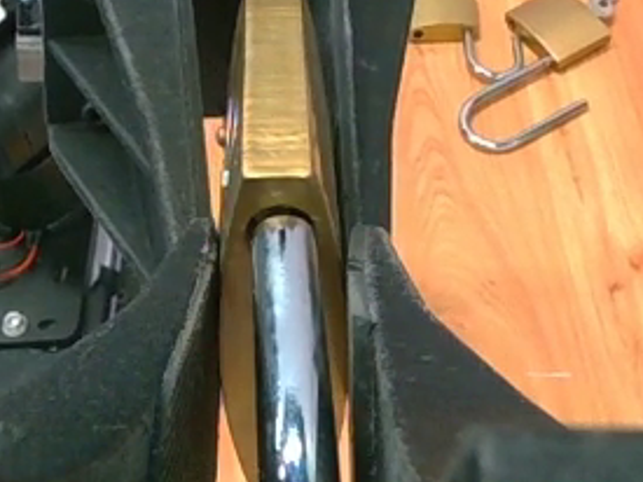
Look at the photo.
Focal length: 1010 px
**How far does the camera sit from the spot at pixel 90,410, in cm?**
around 8.2 cm

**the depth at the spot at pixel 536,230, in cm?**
around 58.4 cm

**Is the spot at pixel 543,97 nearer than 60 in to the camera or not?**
yep

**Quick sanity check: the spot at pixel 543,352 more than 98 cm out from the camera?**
nope

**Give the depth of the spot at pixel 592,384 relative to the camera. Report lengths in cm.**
around 52.9 cm

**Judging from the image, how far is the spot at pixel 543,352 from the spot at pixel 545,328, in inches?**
around 0.6 in

